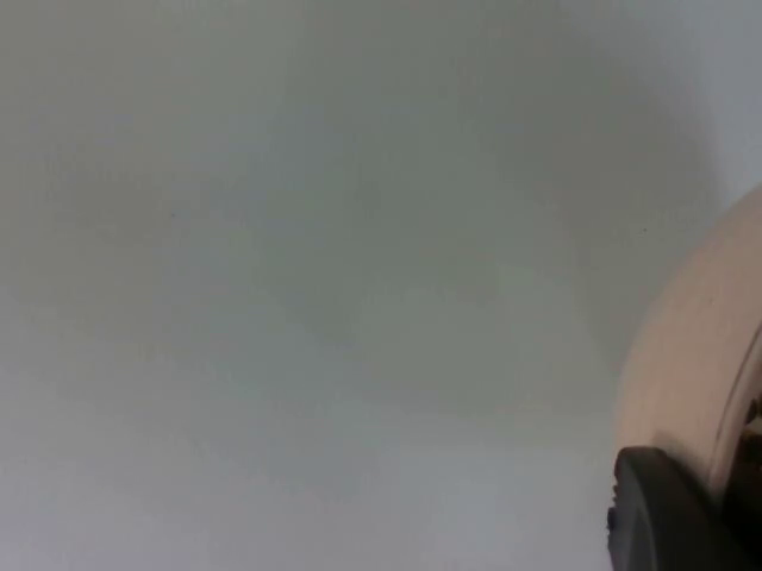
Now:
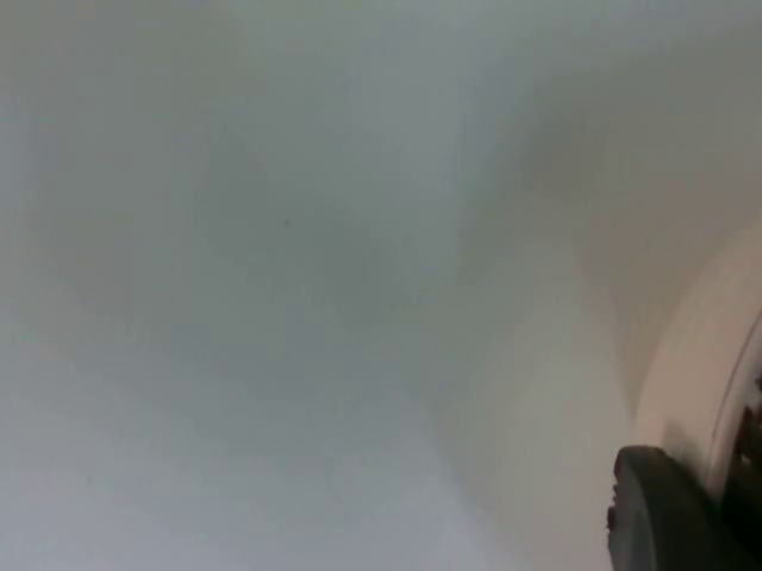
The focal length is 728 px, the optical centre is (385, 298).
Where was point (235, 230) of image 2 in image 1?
[131, 217]
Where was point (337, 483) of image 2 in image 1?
[196, 426]
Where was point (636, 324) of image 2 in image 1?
[434, 317]
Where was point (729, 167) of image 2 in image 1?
[503, 209]
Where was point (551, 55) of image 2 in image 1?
[381, 115]
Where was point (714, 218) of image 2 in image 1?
[492, 244]
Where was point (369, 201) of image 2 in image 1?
[239, 206]
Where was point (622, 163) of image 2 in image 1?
[428, 198]
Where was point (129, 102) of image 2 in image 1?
[56, 112]
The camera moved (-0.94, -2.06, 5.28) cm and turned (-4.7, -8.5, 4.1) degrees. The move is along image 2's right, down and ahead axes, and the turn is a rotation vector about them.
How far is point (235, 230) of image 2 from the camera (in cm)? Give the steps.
Match in image 1: (131, 217)
Lens distortion: small
Corrected for the turn = (131, 217) rotated by (4.7, 8.5, -4.1) degrees = (238, 174)
Shift in y = 174 − 230 = -56 px
Pixels from centre = 174 − 298 = -124 px
Depth = (focal length × move down − pixels from centre × move ahead) / shift = (728 × (-2.06) − (-124) × 5.28) / (-56) = (-1499.68 − (-654.72)) / (-56) = -844.96 / (-56) = 15.1 cm
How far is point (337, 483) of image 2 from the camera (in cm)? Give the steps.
Match in image 1: (196, 426)
Lens distortion: small
Corrected for the turn = (196, 426) rotated by (4.7, 8.5, -4.1) degrees = (316, 372)
Shift in y = 372 − 483 = -111 px
Pixels from centre = 372 − 298 = 74 px
Depth = (focal length × move down − pixels from centre × move ahead) / shift = (728 × (-2.06) − 74 × 5.28) / (-111) = (-1499.68 − 390.72) / (-111) = -1890.4 / (-111) = 17.0 cm
